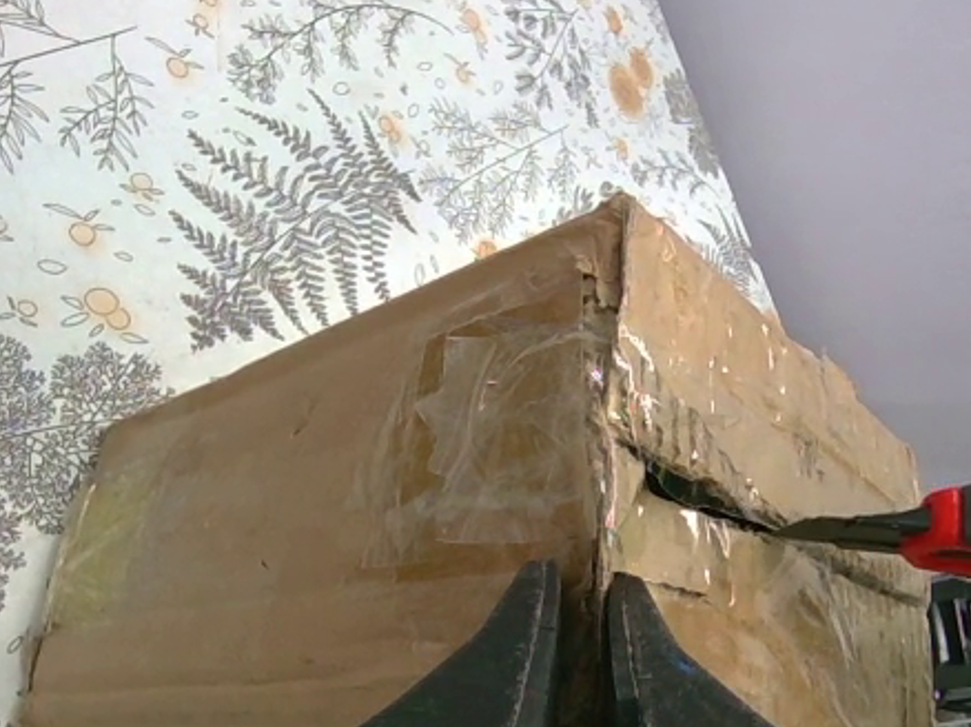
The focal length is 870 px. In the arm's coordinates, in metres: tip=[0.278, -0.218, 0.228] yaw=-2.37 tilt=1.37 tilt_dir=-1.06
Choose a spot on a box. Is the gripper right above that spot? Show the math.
Box: pixel (298, 530)
Where the gripper would land: (64, 683)
Offset right in the image ~ -0.011 m (measured in the arm's xy plane; from this camera angle, the point appears right of the landing spot)
Offset up in the image ~ 0.020 m
Image right, in the arm's axes = (cos(yaw), sin(yaw)) = (cos(-2.37), sin(-2.37)) = (-0.717, -0.697)
Image up, in the arm's axes = (-sin(yaw), cos(yaw)) = (0.697, -0.717)
Move = offset right * image right + offset up * image up = -0.011 * (-0.717, -0.697) + 0.020 * (0.697, -0.717) = (0.022, -0.007) m
Goal = tip + move = (0.278, -0.218) + (0.022, -0.007) = (0.300, -0.225) m
Distance to move = sqrt(0.022**2 + (-0.007)**2) = 0.023 m
Lined up (within 0.02 m)? 0.023 >= 0.02, so no
